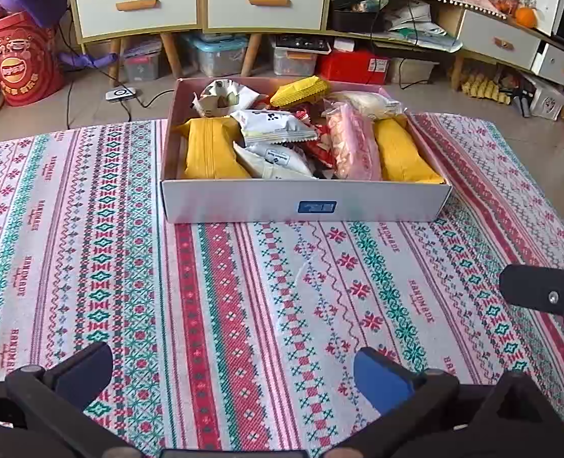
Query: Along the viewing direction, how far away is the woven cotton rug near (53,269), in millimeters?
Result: I'd say 259mm.
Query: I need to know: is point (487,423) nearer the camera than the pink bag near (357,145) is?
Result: Yes.
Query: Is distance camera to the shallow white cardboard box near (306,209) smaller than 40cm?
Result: Yes.
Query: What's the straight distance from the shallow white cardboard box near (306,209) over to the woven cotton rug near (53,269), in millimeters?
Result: I get 212mm.
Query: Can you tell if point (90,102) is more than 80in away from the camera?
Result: No.
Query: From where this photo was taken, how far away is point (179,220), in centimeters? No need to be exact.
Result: It's about 30cm away.
